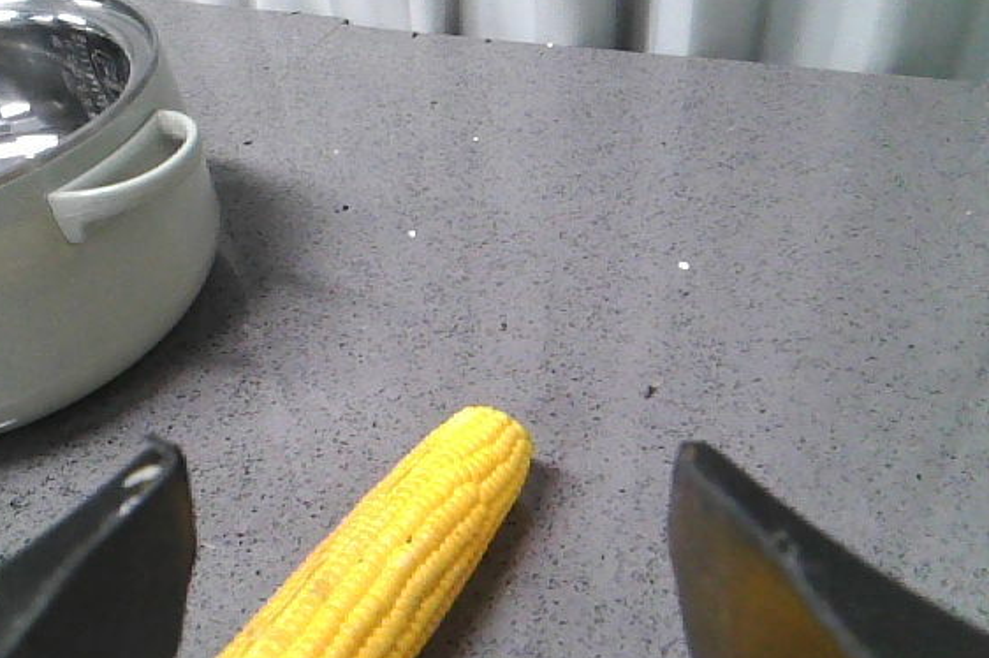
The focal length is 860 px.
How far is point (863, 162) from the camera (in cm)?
51.3
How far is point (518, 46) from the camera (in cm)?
67.3
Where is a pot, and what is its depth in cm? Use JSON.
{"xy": [41, 206], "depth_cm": 34.2}
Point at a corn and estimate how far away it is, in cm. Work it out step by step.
Location: (338, 636)
Edge pixels: (327, 539), (429, 632)
Span in pixels = sqrt((429 - 327)**2 + (632 - 539)**2) = 138 px
Real span ~ 4.6 cm
Depth = focal length * real span / span in pixels = 860 * 4.6 / 138 = 28.7 cm
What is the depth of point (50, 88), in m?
0.49
